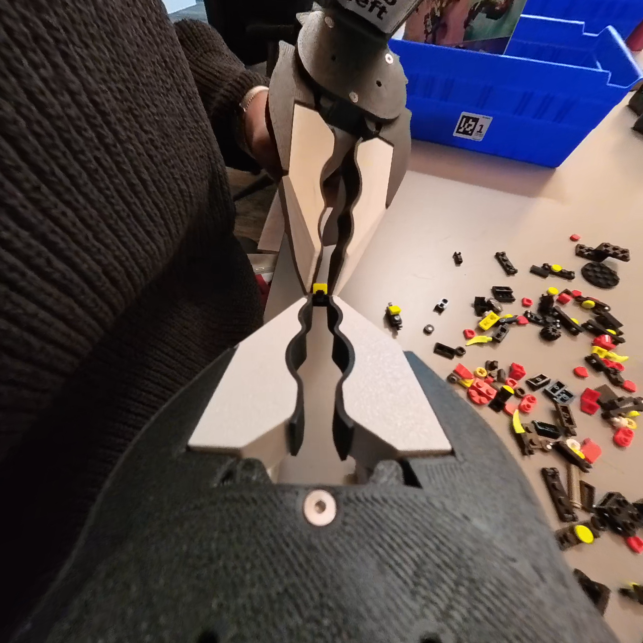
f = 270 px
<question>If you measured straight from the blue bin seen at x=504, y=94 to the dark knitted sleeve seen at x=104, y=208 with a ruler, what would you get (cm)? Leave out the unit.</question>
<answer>44.9</answer>
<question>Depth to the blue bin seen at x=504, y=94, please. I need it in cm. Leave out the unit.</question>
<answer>33.0</answer>
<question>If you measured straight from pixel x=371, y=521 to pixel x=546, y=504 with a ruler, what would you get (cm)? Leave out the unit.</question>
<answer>19.7</answer>
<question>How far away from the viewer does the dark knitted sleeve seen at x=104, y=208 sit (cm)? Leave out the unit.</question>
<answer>9.9</answer>
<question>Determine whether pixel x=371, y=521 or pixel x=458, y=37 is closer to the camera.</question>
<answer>pixel x=371, y=521</answer>
